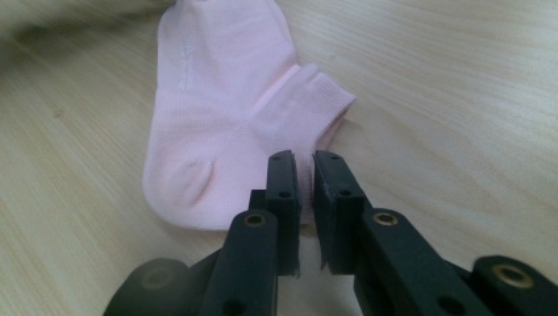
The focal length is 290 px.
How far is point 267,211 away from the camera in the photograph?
74 mm

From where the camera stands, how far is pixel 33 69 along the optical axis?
0.189 meters

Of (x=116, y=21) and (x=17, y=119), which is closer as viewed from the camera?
(x=17, y=119)

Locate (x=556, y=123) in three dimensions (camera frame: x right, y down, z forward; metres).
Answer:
(0.129, -0.016, 0.133)

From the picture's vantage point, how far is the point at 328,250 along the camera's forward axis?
78 mm

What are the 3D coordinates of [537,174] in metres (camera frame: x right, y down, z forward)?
(0.109, 0.007, 0.119)

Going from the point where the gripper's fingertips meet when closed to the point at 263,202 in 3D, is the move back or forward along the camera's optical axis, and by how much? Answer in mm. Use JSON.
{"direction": "back", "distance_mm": 32}

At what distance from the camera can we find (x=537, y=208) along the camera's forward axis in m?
0.112

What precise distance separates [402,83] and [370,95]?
0.020 m

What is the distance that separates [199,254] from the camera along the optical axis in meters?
0.106

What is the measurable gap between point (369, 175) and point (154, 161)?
9.4 centimetres

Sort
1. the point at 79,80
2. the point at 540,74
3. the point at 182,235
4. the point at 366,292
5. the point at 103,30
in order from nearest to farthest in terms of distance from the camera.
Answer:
the point at 366,292 → the point at 182,235 → the point at 540,74 → the point at 79,80 → the point at 103,30

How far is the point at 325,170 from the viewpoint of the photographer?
3.37 inches

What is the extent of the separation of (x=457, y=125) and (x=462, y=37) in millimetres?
72

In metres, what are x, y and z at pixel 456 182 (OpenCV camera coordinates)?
(0.075, 0.010, 0.120)

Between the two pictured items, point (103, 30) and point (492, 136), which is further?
point (103, 30)

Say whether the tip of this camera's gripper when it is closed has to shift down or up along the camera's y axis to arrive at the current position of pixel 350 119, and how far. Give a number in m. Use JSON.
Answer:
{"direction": "up", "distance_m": 0.025}

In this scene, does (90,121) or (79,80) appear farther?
(79,80)

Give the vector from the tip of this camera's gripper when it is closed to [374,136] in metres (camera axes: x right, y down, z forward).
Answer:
(0.037, -0.017, 0.024)

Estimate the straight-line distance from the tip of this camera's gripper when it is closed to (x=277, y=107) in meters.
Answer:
0.039

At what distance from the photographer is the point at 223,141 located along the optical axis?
5.15 inches

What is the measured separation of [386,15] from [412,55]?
0.044 metres

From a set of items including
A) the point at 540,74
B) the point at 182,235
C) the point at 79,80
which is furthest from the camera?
the point at 79,80

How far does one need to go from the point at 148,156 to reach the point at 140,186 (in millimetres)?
15

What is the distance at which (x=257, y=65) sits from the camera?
164 mm

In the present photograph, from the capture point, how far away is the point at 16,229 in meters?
0.125

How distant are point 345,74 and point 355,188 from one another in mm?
104
